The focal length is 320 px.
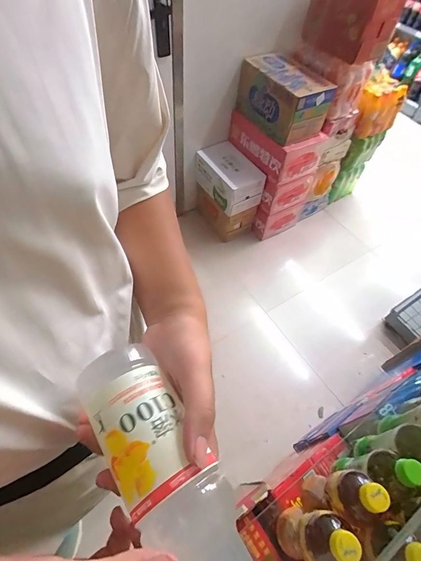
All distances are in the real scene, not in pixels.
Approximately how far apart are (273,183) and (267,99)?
0.358 meters

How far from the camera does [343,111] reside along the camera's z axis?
148.2 cm

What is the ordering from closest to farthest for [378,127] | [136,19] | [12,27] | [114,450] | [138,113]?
[12,27] < [114,450] < [136,19] < [138,113] < [378,127]

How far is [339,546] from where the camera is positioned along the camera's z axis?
360 mm

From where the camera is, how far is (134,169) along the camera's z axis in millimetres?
328

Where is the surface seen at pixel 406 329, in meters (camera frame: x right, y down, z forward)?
(0.929, 0.233, 1.497)

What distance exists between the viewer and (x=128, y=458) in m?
0.201

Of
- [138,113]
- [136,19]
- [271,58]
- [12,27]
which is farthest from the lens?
[271,58]

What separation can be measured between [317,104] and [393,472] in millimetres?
1350

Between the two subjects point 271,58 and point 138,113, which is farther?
point 271,58

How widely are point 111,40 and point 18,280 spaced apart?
7.09 inches

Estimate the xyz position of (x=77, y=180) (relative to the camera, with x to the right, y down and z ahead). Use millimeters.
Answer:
(-81, -61, 193)

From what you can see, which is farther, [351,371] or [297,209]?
[297,209]

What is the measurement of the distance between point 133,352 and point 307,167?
62.10 inches

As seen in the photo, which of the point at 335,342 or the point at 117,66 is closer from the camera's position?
the point at 117,66

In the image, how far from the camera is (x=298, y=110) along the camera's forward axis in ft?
4.406

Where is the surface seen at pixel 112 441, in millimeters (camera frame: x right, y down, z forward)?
(-65, 106, 208)

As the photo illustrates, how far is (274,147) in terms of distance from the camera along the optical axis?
4.730 ft

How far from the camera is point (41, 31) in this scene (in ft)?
0.519

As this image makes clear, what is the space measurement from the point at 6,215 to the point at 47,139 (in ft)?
0.152

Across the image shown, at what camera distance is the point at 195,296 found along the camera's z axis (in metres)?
0.300

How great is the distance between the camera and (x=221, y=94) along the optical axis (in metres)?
1.557

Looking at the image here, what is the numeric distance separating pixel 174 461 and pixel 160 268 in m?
0.176
